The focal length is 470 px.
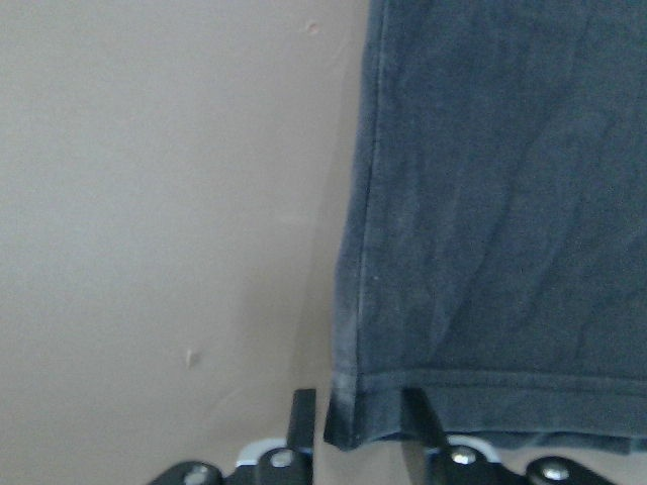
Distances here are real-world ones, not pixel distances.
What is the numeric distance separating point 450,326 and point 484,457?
62 mm

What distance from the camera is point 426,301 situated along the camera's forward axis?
0.163 metres

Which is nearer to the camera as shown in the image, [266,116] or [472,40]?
[266,116]

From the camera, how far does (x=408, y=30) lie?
171mm

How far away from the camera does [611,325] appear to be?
178 mm

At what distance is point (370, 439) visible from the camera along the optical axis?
5.97 inches

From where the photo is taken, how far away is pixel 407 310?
160 millimetres

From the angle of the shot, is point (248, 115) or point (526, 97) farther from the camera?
point (526, 97)

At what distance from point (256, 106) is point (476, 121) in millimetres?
83

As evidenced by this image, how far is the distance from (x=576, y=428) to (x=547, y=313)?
4.2 centimetres

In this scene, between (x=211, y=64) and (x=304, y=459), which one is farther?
(x=211, y=64)

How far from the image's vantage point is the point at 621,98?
190mm

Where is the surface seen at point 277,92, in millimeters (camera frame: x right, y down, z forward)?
(-16, -52, 159)

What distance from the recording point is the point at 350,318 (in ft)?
0.501

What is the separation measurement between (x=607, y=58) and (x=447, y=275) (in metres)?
0.116

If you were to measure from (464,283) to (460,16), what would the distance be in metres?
0.101

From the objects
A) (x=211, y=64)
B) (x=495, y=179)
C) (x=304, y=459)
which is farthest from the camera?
(x=495, y=179)

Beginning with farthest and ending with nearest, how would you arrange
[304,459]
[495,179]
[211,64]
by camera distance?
[495,179], [211,64], [304,459]

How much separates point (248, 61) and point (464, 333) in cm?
12.0

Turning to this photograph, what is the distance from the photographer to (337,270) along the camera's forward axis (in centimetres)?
15.5

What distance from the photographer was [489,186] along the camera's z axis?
174 millimetres

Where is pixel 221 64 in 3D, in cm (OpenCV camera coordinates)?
(-3.4, -6.0, 15.6)

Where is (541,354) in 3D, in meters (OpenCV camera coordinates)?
(0.080, 0.040, 0.172)
